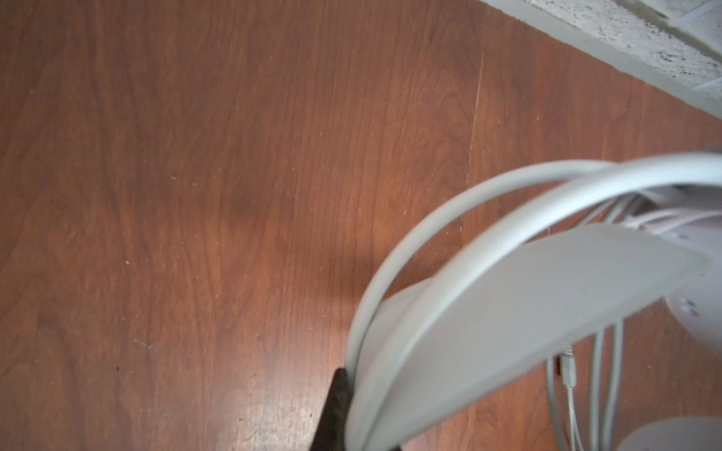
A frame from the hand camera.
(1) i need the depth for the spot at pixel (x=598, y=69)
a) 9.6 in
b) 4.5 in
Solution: a
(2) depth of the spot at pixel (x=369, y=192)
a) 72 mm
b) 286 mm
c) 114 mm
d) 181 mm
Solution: d
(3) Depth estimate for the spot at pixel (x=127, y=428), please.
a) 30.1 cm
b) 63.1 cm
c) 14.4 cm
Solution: c
